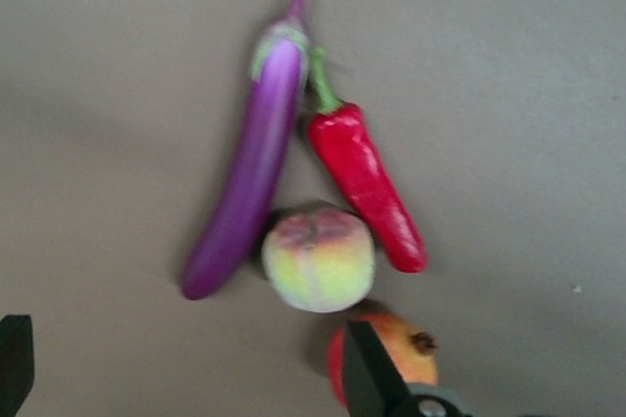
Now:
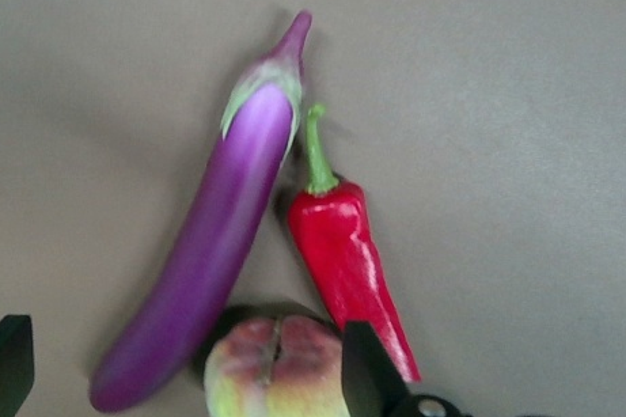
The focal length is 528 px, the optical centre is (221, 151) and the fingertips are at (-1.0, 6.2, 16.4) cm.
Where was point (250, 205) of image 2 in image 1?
[280, 129]
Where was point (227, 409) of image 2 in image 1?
[285, 270]
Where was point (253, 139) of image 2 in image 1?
[277, 80]
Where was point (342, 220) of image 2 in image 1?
[347, 129]
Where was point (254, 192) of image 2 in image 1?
[282, 119]
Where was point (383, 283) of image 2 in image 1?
[383, 171]
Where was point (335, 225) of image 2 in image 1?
[342, 134]
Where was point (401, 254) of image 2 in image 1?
[394, 150]
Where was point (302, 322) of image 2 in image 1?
[328, 209]
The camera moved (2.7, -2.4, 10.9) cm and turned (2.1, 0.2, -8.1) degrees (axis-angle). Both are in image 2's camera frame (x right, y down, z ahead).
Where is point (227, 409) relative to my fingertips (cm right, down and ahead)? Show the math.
In image 1: (285, 270)
Lens distortion: small
With the camera's turn undone = (285, 270) rotated by (-2.1, -0.2, 8.1) degrees = (265, 298)
Parallax in y = 298 - 409 = -111 px
Pixels from centre = 298 - 151 = 147 px
Depth = (focal length · move down - pixels from centre · move ahead) / parallax = (528 · (-2.4) - 147 · 10.9) / (-111) = (-1267.2 - 1602.3) / (-111) = -2869.5 / (-111) = 25.9 cm
Right of the camera = (x - centre x) · depth / focal length = (227 - 221) · 25.9 / 528 = 0.3 cm
Down from the camera = (y - centre y) · depth / focal length = (409 - 151) · 25.9 / 528 = 12.7 cm
From the fingertips = (right, down, depth) - fingertips = (0.3, 12.7, 25.9) - (-1.0, 6.2, 16.4) = (1.3, 6.5, 9.5) cm
Would closing now pinch that exact spot? no
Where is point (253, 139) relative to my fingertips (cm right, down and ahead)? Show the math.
In image 1: (277, 80)
Lens distortion: small
With the camera's turn undone = (277, 80) rotated by (-2.1, -0.2, 8.1) degrees = (283, 108)
Parallax in y = 108 - 139 = -31 px
Pixels from centre = 108 - 151 = -43 px
Depth = (focal length · move down - pixels from centre · move ahead) / parallax = (528 · (-2.4) - (-43) · 10.9) / (-31) = (-1267.2 - (-468.7)) / (-31) = -798.5 / (-31) = 25.8 cm
Right of the camera = (x - centre x) · depth / focal length = (253 - 221) · 25.8 / 528 = 1.6 cm
Down from the camera = (y - centre y) · depth / focal length = (139 - 151) · 25.8 / 528 = -0.6 cm
From the fingertips = (right, down, depth) - fingertips = (1.6, -0.6, 25.8) - (-1.0, 6.2, 16.4) = (2.6, -6.8, 9.4) cm
Would closing now pinch that exact spot? no
